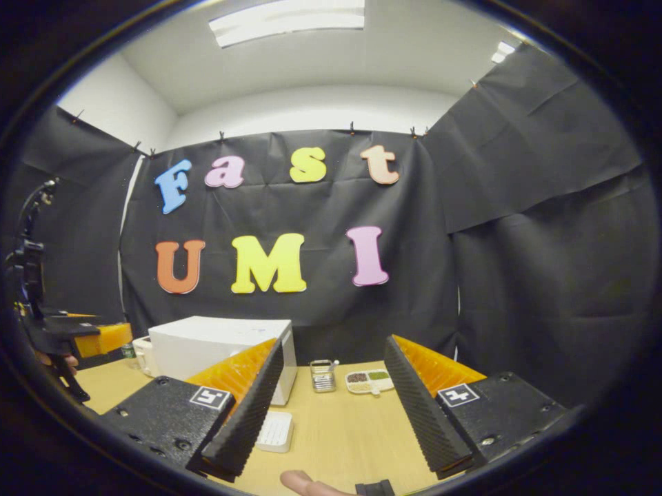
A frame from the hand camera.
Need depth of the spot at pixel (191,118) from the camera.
About 154.2 cm
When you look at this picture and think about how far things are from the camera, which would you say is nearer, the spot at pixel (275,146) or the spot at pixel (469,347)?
The spot at pixel (469,347)
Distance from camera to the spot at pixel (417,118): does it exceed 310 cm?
No
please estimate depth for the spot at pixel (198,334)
About 50.2 cm
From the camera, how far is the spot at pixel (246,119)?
About 150.5 cm
